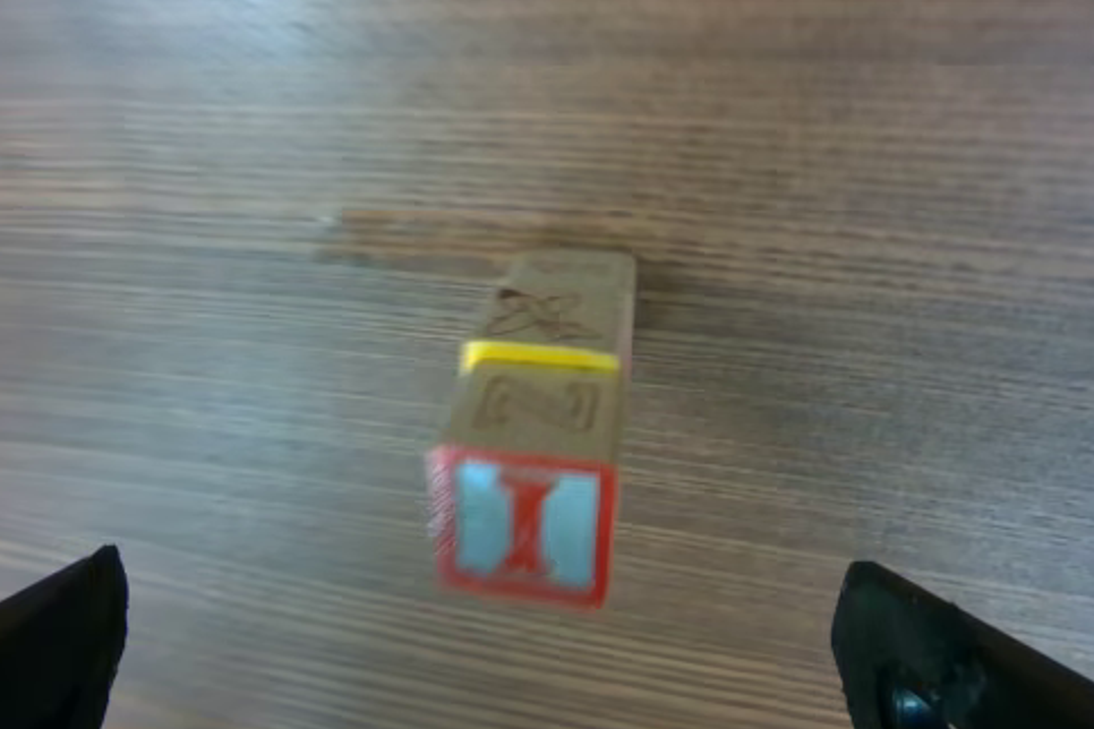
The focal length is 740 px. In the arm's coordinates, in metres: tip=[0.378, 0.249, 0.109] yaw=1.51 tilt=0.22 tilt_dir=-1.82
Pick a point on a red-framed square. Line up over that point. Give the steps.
Red-framed square: pixel (445, 460)
Where the gripper would land: (513, 487)
Error right in the image ≈ -0.011 m
Error up in the image ≈ 0.002 m
Image right, in the arm's axes = (cos(yaw), sin(yaw)) = (cos(1.51), sin(1.51)) = (0.061, 0.998)
Image up, in the arm's axes = (-sin(yaw), cos(yaw)) = (-0.998, 0.061)
Move = error right * image right + error up * image up = -0.011 * (0.061, 0.998) + 0.002 * (-0.998, 0.061) = (-0.003, -0.011) m
New position = tip + move = (0.378, 0.249) + (-0.003, -0.011) = (0.375, 0.238) m
Length of the move = sqrt((-0.003)^2 + (-0.011)^2) = 0.011 m
Already lined up (within 0.02 m)? 0.011 < 0.02, so yes
